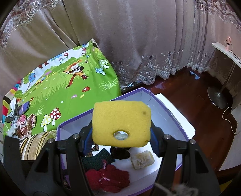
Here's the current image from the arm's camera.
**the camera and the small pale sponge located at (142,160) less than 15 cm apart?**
No

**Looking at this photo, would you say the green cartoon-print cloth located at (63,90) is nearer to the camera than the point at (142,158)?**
No

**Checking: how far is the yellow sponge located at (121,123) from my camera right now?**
9.1 cm

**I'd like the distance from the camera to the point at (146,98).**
29.0 cm

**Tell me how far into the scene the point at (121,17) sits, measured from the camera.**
47.1 cm

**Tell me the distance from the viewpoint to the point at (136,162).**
20.9 cm

